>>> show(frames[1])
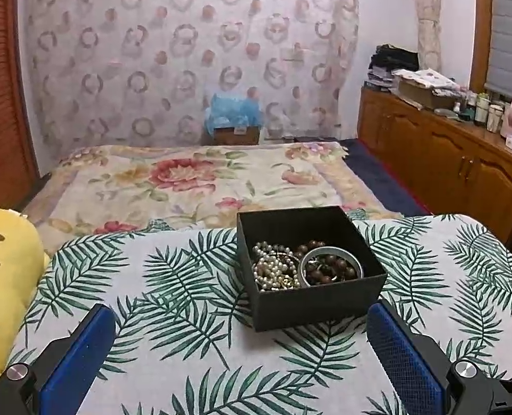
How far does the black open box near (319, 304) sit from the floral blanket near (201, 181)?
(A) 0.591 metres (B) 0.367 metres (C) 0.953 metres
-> C
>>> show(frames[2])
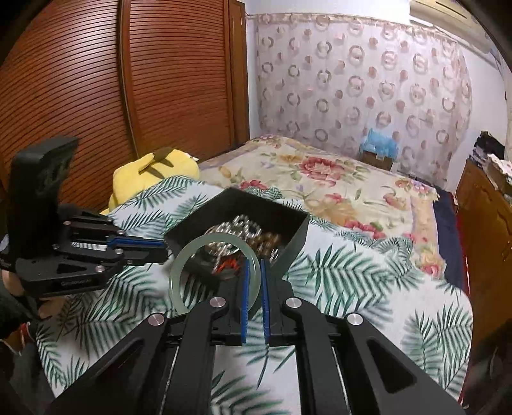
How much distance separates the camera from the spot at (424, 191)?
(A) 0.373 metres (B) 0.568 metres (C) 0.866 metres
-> C
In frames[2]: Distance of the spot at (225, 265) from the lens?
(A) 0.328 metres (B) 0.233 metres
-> B
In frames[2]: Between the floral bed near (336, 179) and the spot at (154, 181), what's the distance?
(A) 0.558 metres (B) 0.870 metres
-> B
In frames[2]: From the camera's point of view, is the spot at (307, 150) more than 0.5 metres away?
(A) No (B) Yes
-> B
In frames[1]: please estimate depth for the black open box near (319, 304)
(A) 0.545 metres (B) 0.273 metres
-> B
